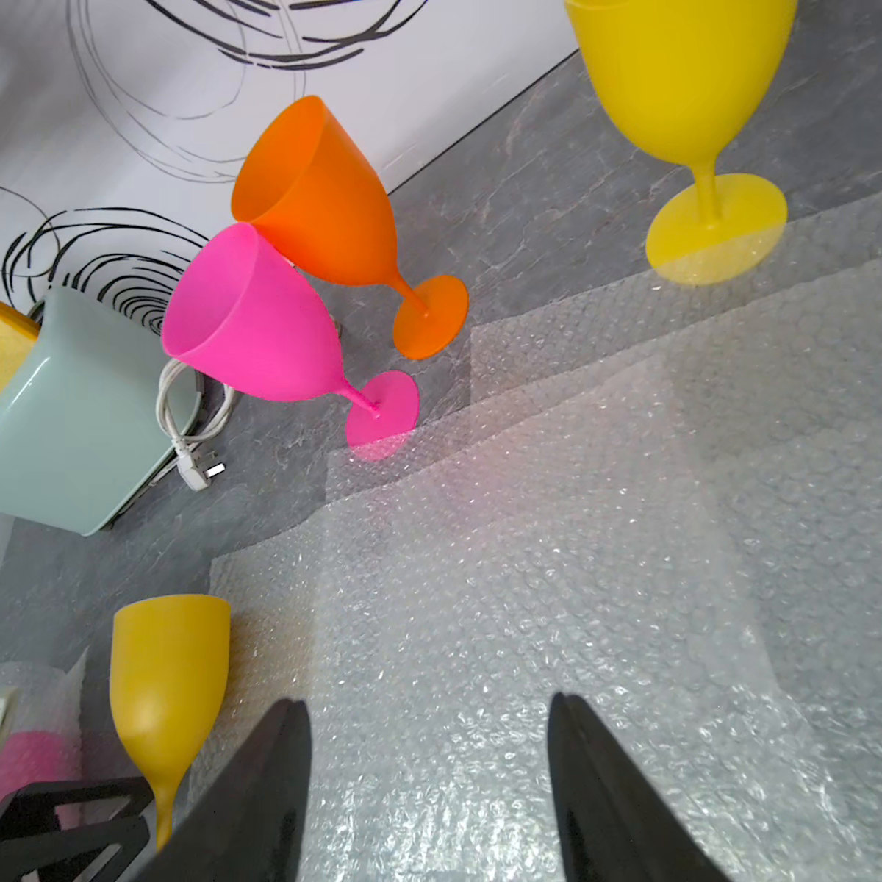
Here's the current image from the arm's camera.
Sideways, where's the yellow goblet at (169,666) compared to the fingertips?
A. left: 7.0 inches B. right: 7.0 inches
A

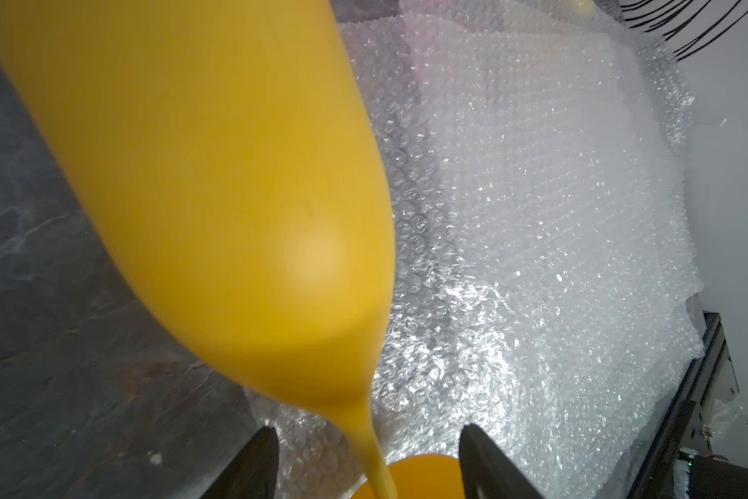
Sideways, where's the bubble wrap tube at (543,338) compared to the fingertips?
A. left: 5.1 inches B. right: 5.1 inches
B

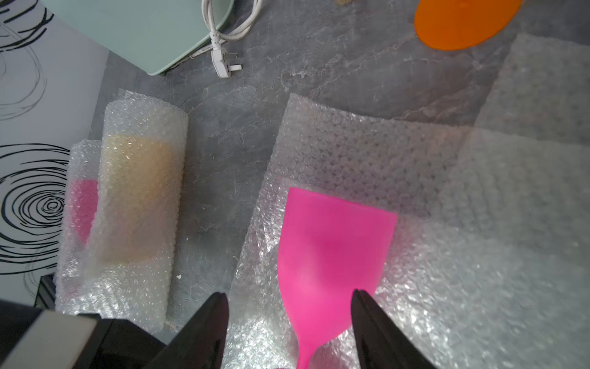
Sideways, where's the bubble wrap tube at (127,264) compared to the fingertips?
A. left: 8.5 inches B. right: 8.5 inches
A

